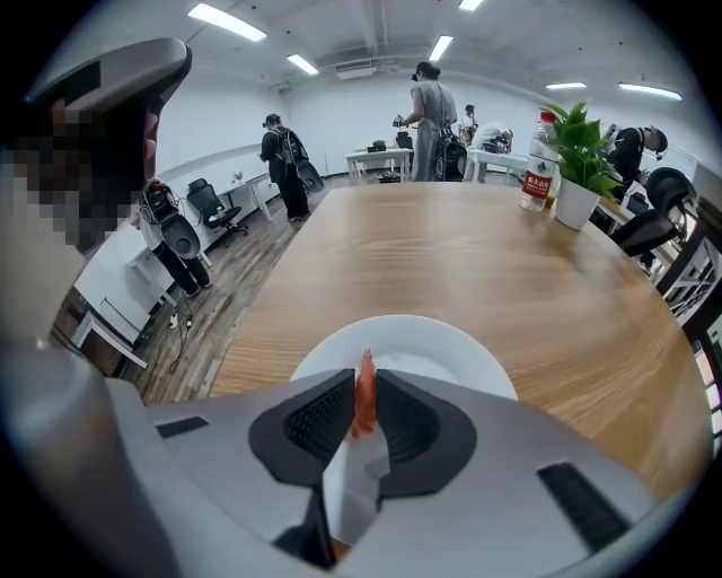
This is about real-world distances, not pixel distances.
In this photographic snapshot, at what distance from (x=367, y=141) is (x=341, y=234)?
566.7cm

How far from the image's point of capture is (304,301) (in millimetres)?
194

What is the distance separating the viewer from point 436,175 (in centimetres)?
135.7

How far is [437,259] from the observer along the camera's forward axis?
0.218 meters

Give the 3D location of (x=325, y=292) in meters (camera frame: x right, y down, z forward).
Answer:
(-0.049, 0.006, 0.201)

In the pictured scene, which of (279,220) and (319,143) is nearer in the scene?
(279,220)

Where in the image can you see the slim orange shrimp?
(363, 399)

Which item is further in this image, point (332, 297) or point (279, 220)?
point (279, 220)

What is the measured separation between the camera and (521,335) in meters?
0.127

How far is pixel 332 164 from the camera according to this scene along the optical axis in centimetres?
468.4

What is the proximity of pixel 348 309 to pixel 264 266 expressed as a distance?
6.488 feet

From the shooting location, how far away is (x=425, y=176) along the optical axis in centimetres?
141.0

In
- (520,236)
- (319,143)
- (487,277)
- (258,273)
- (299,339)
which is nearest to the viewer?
(299,339)

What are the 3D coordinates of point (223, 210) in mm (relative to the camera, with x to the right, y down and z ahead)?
(-2591, -1406, 2426)

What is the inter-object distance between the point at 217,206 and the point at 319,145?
12.306ft

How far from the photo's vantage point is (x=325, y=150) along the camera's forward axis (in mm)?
4384

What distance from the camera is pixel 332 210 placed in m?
0.394

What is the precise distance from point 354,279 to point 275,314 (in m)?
0.104

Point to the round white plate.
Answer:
[446, 344]
